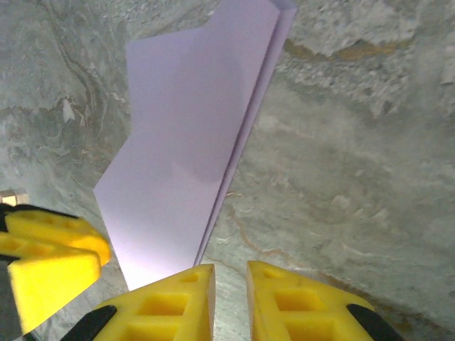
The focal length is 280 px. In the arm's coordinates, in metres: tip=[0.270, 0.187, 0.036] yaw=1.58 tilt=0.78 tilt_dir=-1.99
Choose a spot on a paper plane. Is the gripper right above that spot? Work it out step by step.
Paper plane: at (185, 142)
Going straight down, the gripper lands at: (268, 253)
Gap right in the picture: about -0.045 m
Gap up in the picture: about 0.043 m
Picture right, in the arm's axes = (cos(yaw), sin(yaw)) = (cos(1.58), sin(1.58)) = (-0.009, 1.000)
Picture up, in the arm's axes = (-sin(yaw), cos(yaw)) = (-1.000, -0.009)
Move = gap right * picture right + gap up * picture up = -0.045 * (-0.009, 1.000) + 0.043 * (-1.000, -0.009) = (-0.043, -0.045) m
Target = tip + move = (0.270, 0.187) + (-0.043, -0.045) = (0.227, 0.142) m
Length of the move = sqrt((-0.043)^2 + (-0.045)^2) = 0.062 m
Lined up (within 0.02 m)? 0.062 >= 0.02, so no
